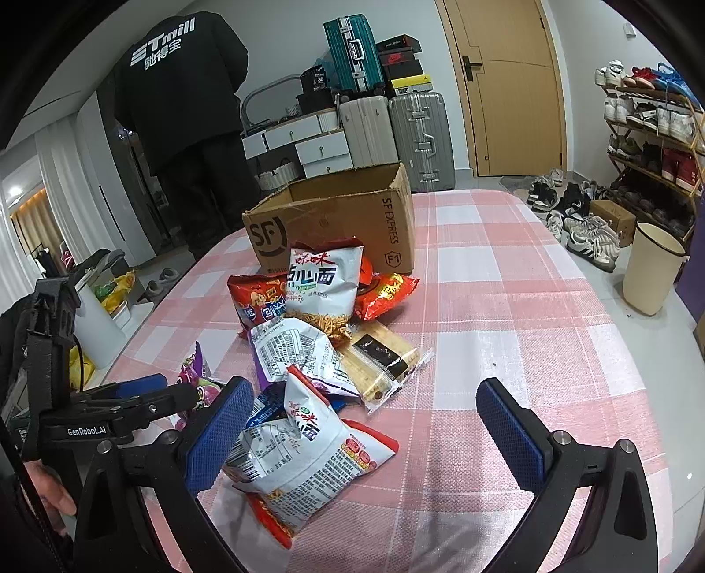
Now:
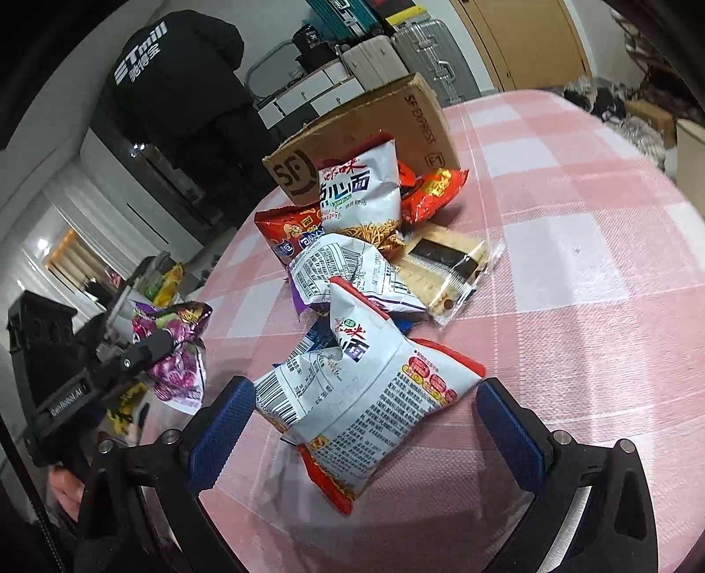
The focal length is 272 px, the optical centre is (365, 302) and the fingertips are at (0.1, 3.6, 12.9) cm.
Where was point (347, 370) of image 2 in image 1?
[304, 446]
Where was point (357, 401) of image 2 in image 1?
[308, 468]
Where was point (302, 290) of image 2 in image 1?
[265, 367]
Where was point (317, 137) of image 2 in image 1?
[296, 211]
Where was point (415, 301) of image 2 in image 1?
[352, 388]
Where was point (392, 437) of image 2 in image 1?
[330, 492]
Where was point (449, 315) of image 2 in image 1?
[377, 403]
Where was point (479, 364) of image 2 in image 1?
[395, 444]
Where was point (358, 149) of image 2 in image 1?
[331, 245]
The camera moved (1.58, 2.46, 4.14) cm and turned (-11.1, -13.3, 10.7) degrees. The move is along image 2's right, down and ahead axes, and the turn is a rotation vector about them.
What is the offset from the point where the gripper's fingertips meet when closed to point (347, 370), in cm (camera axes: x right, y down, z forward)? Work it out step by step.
Same point in image 1: (304, 446)
Lens distortion: too large to triangulate
Depth by eye ≈ 11.1 cm
Right of the camera = (x − centre x) × depth / focal length = (347 − 365) × 11.1 / 272 = -0.7 cm
Down from the camera = (y − centre y) × depth / focal length = (370 − 302) × 11.1 / 272 = 2.8 cm
Offset = (right, down, depth) − fingertips = (-0.7, 2.8, 11.1) − (0.1, 3.6, 12.9) = (-0.8, -0.8, -1.8) cm
Between the fingers? maybe
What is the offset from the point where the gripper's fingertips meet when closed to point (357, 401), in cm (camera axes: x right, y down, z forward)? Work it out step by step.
Same point in image 1: (308, 468)
Lens distortion: too large to triangulate
Depth by eye ≈ 10.9 cm
Right of the camera ≈ -0.3 cm
Down from the camera ≈ 4.2 cm
Offset = (right, down, depth) − fingertips = (-0.3, 4.2, 10.9) − (0.1, 3.6, 12.9) = (-0.4, 0.6, -2.0) cm
Between the fingers? yes
